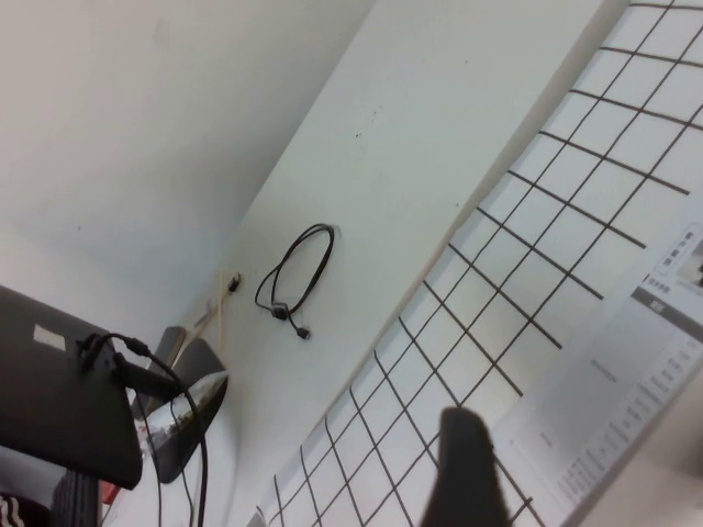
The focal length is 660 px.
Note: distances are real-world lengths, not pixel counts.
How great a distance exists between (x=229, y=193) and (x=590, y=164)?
791mm

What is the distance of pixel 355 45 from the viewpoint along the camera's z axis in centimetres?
108.6

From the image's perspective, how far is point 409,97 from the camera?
812 millimetres

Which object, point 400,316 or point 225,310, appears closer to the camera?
point 400,316

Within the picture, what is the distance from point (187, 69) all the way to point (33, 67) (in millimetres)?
217

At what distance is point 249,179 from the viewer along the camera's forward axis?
117.3 centimetres

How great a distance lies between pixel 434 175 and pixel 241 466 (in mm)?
374

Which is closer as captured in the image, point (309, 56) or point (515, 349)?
point (515, 349)

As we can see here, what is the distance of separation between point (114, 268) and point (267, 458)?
1.970 ft

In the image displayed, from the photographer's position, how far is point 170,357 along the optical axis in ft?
3.752

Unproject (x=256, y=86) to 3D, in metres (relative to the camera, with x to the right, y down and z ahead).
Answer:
(-0.152, -0.315, 1.097)

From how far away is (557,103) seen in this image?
549mm

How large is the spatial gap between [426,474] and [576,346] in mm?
144

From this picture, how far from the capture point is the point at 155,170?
1.098 m

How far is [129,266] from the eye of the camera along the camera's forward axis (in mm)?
1161

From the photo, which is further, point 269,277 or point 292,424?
point 269,277

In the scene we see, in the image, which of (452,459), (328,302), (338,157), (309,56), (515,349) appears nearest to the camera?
(452,459)

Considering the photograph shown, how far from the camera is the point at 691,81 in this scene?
1.435 feet

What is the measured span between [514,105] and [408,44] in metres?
0.336

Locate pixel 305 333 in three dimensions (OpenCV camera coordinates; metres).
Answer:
(-0.048, 0.062, 0.741)

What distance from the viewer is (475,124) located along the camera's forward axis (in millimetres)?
648

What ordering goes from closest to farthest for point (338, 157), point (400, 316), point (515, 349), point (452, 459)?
point (452, 459)
point (515, 349)
point (400, 316)
point (338, 157)

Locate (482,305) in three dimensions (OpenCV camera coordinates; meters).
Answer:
(0.102, 0.021, 0.508)
